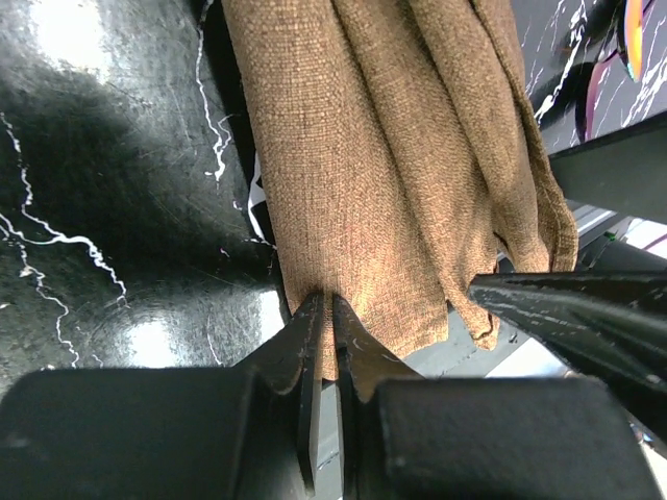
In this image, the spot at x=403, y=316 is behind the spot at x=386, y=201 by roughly 40 millimetres.
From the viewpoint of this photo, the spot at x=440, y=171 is 121 millimetres away.
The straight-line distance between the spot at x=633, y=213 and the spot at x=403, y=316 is 100 millimetres.
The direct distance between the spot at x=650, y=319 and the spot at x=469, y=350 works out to 226 millimetres.
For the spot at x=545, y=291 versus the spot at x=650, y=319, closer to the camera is the spot at x=650, y=319.
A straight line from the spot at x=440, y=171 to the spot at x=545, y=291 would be 47 millimetres long.
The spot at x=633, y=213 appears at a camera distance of 159 millimetres.
